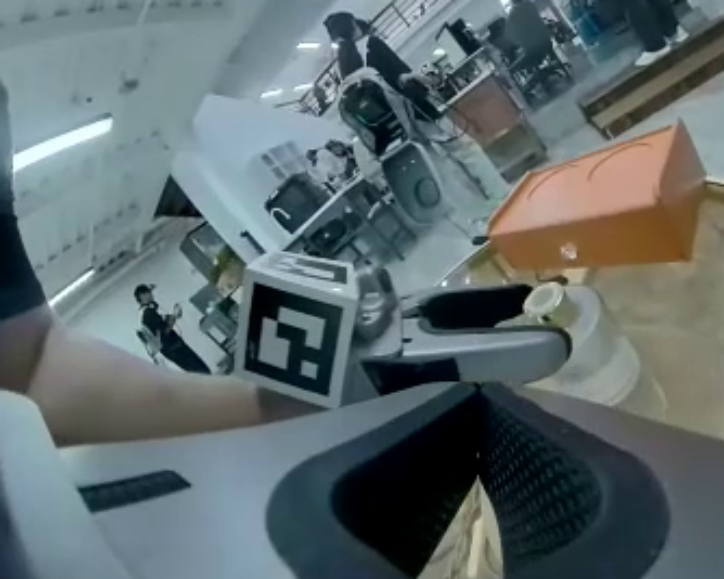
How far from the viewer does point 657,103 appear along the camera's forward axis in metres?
1.10

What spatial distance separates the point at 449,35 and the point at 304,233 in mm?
2565

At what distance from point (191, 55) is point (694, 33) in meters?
4.23

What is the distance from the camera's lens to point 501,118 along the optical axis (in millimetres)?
1923

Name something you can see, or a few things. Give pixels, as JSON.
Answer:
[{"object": "bottle", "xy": [590, 343]}]

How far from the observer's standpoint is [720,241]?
0.607 ft

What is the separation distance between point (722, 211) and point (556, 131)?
244.2 cm

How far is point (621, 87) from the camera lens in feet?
4.48

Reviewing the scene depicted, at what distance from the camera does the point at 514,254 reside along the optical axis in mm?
392

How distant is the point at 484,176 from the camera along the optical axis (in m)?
1.66

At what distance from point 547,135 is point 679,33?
1252 millimetres

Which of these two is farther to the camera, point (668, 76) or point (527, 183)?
point (668, 76)

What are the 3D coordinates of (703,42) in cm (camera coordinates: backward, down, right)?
(-88.3, -147.8, 196.6)

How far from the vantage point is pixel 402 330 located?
0.652 ft

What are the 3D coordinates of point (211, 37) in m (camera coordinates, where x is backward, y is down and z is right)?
(-2.659, -2.246, -1.625)

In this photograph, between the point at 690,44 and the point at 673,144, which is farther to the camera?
the point at 690,44

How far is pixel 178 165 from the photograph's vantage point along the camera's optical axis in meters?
4.16

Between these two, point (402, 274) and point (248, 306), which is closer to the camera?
point (248, 306)
